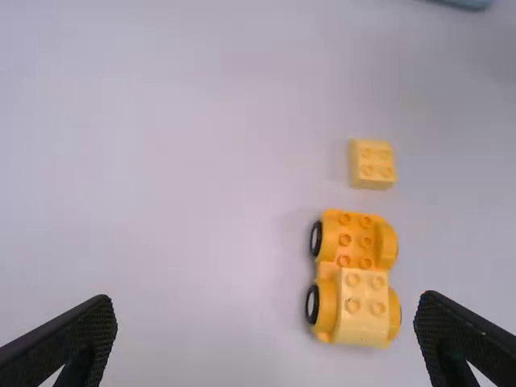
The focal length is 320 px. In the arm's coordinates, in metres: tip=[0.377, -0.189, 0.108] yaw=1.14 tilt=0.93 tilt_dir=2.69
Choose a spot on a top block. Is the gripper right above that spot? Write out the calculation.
Top block: at (362, 323)
Spot straight below the gripper: (261, 336)
Offset right in the image ≈ 0.062 m
Offset up in the image ≈ 0.006 m
Image right, in the arm's axes = (cos(yaw), sin(yaw)) = (cos(1.14), sin(1.14)) = (0.418, 0.909)
Image up, in the arm's axes = (-sin(yaw), cos(yaw)) = (-0.909, 0.418)
Move = offset right × image right + offset up × image up = 0.062 × (0.418, 0.909) + 0.006 × (-0.909, 0.418) = (0.020, 0.059) m
New position = tip + move = (0.377, -0.189) + (0.020, 0.059) = (0.397, -0.130) m
Distance to move = √(0.020² + 0.059²) = 0.062 m
Lined up (within 0.02 m)? 0.062 ≥ 0.02, so no
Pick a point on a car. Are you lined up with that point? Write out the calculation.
Car: at (346, 239)
Spot straight below the gripper: (261, 336)
Offset right in the image ≈ 0.062 m
Offset up in the image ≈ 0.064 m
Image right, in the arm's axes = (cos(yaw), sin(yaw)) = (cos(1.14), sin(1.14)) = (0.418, 0.909)
Image up, in the arm's axes = (-sin(yaw), cos(yaw)) = (-0.909, 0.418)
Move = offset right × image right + offset up × image up = 0.062 × (0.418, 0.909) + 0.064 × (-0.909, 0.418) = (-0.032, 0.083) m
New position = tip + move = (0.377, -0.189) + (-0.032, 0.083) = (0.345, -0.106) m
Distance to move = √((-0.032)² + 0.083²) = 0.089 m
Lined up (within 0.02 m)? 0.089 ≥ 0.02, so no
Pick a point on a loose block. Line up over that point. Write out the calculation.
Loose block: at (372, 165)
Spot straight below the gripper: (261, 336)
Offset right in the image ≈ 0.092 m
Offset up in the image ≈ 0.129 m
Image right, in the arm's axes = (cos(yaw), sin(yaw)) = (cos(1.14), sin(1.14)) = (0.418, 0.909)
Image up, in the arm's axes = (-sin(yaw), cos(yaw)) = (-0.909, 0.418)
Move = offset right × image right + offset up × image up = 0.092 × (0.418, 0.909) + 0.129 × (-0.909, 0.418) = (-0.079, 0.138) m
New position = tip + move = (0.377, -0.189) + (-0.079, 0.138) = (0.298, -0.051) m
Distance to move = √((-0.079)² + 0.138²) = 0.159 m
Lined up before the move (within 0.02 m)? 0.159 ≥ 0.02, so no
